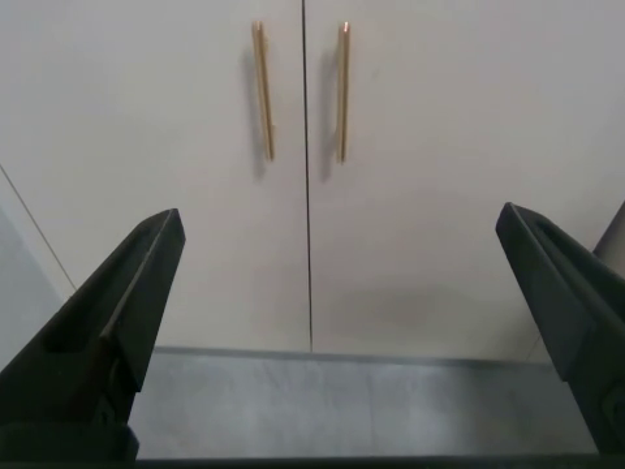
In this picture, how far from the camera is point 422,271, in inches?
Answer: It's roughly 23.6 inches from the lens.
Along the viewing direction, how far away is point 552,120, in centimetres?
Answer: I'd say 44.2 centimetres.
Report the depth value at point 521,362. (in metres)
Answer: Roughly 0.848 metres.
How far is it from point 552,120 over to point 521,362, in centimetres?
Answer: That's roughly 57.8 centimetres.
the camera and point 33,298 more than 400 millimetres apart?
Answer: Yes
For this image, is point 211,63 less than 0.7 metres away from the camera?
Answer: Yes
